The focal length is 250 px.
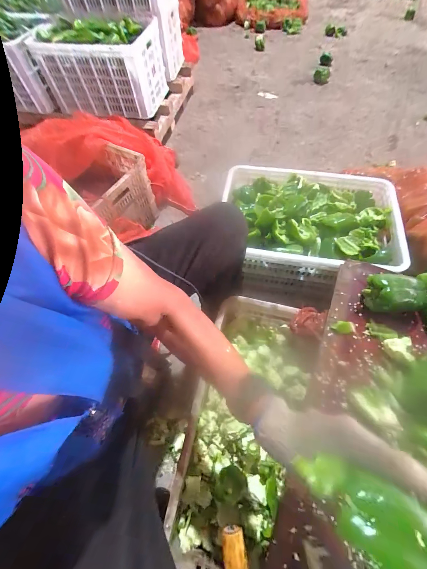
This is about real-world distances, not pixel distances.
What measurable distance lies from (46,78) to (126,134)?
0.51 metres

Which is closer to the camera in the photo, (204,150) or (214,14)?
(204,150)

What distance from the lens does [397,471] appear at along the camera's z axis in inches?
8.31

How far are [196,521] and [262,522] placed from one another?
13.5cm

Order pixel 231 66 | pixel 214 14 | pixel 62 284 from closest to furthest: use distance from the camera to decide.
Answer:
pixel 62 284 < pixel 231 66 < pixel 214 14

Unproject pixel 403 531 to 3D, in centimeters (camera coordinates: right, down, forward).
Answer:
(14.1, 18.4, 18.4)

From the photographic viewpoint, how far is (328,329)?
0.49 meters

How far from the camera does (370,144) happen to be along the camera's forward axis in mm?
1373

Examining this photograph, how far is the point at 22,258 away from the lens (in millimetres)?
192

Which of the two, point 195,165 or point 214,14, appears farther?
point 214,14

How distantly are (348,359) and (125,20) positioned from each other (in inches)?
57.62

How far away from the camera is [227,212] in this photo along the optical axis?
536 millimetres

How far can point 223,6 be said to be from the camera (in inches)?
73.06

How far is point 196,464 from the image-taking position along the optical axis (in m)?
0.50

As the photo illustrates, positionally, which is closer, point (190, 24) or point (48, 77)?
point (48, 77)

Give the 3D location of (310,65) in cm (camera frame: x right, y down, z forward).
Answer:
(66.1, -149.4, 168.3)

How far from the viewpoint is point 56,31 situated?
108.3 centimetres

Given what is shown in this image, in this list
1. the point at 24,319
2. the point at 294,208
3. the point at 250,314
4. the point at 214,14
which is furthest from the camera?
the point at 214,14

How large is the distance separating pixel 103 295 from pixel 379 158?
1703 mm

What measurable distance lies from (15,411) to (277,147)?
1.52m

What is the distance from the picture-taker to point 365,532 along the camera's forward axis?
0.19 meters

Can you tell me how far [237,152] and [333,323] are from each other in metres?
1.19

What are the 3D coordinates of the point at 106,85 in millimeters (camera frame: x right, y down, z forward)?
(-483, -897, 1116)
